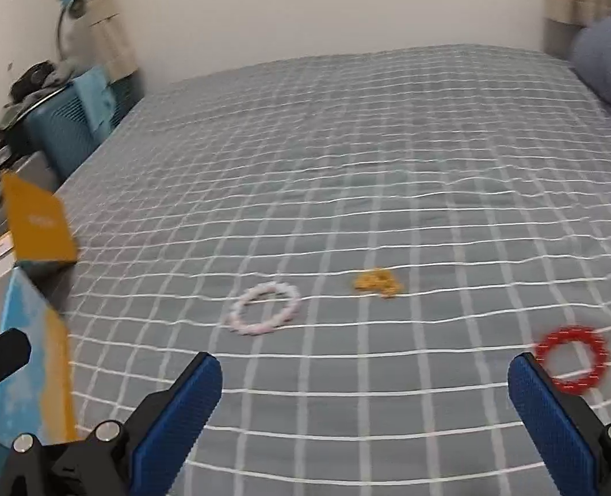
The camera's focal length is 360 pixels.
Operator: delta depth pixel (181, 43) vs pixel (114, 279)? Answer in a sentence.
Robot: The depth gap between pixel (114, 279) and the farther pixel (181, 43) is 61.4 cm.
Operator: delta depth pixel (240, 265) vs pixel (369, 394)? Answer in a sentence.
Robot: The depth gap between pixel (369, 394) and the farther pixel (240, 265) is 16.4 cm.
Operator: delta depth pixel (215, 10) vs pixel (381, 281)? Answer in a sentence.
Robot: The depth gap between pixel (381, 281) and the farther pixel (215, 10) is 62.8 cm.
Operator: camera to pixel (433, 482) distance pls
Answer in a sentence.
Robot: From the lens, pixel (433, 482) is about 19.9 cm away.
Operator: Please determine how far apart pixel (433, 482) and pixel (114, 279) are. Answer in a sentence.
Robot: The distance of pixel (433, 482) from pixel (114, 279) is about 47.0 cm.
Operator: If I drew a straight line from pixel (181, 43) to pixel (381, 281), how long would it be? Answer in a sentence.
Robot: The distance of pixel (181, 43) from pixel (381, 281) is about 119.1 cm.
